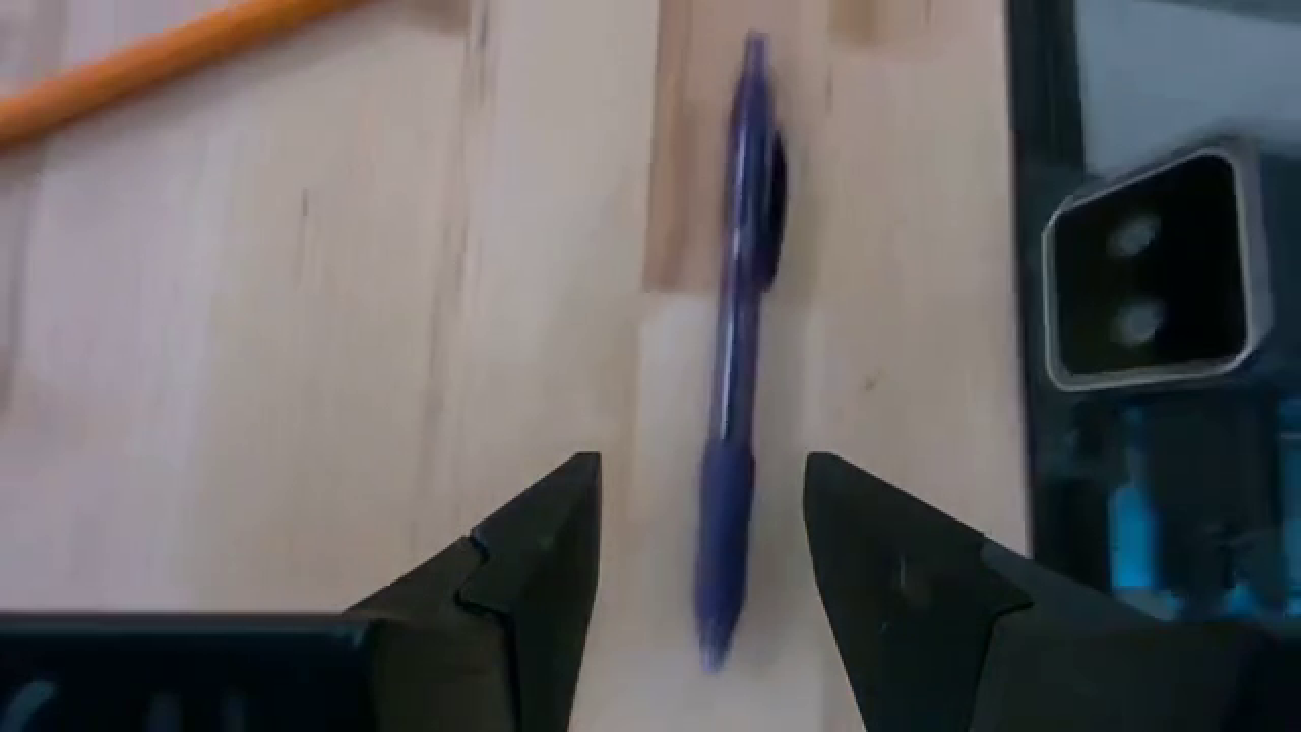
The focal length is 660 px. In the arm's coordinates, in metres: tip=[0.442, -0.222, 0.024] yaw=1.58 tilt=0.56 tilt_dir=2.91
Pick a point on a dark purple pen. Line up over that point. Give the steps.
Dark purple pen: pixel (757, 159)
Spot straight below the gripper: (678, 490)
Gap right in the picture: about 0.018 m
Gap up in the picture: about 0.075 m
Picture right, in the arm's axes = (cos(yaw), sin(yaw)) = (cos(1.58), sin(1.58)) = (-0.009, 1.000)
Picture up, in the arm's axes = (-sin(yaw), cos(yaw)) = (-1.000, -0.009)
Move = gap right * picture right + gap up * picture up = 0.018 * (-0.009, 1.000) + 0.075 * (-1.000, -0.009) = (-0.075, 0.017) m
Target = tip + move = (0.442, -0.222) + (-0.075, 0.017) = (0.367, -0.205) m
Distance to move = sqrt((-0.075)^2 + 0.017^2) = 0.077 m
Lined up before the move (within 0.02 m)? 0.077 >= 0.02, so no
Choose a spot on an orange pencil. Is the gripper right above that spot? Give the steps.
Orange pencil: pixel (214, 43)
Spot straight below the gripper: (678, 490)
Gap right in the picture: about -0.101 m
Gap up in the picture: about 0.093 m
Picture right, in the arm's axes = (cos(yaw), sin(yaw)) = (cos(1.58), sin(1.58)) = (-0.009, 1.000)
Picture up, in the arm's axes = (-sin(yaw), cos(yaw)) = (-1.000, -0.009)
Move = gap right * picture right + gap up * picture up = -0.101 * (-0.009, 1.000) + 0.093 * (-1.000, -0.009) = (-0.092, -0.102) m
Target = tip + move = (0.442, -0.222) + (-0.092, -0.102) = (0.350, -0.324) m
Distance to move = sqrt((-0.092)^2 + (-0.102)^2) = 0.137 m
Lined up (within 0.02 m)? 0.137 >= 0.02, so no
